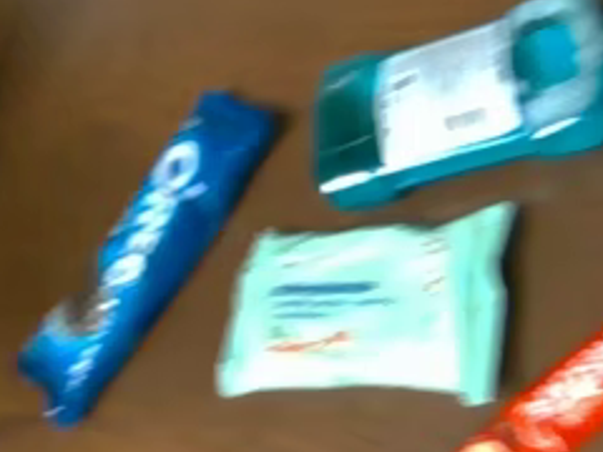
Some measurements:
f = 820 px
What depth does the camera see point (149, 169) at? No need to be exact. I'd estimate 488 mm.
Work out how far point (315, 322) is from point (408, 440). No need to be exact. Roughly 63 mm in a straight line.
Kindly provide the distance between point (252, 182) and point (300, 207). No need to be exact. About 37 mm, straight-line.
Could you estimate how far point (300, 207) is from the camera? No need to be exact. Close to 420 mm.
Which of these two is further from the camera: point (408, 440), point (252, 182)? The farther one is point (252, 182).
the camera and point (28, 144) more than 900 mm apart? no
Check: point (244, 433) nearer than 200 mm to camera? no
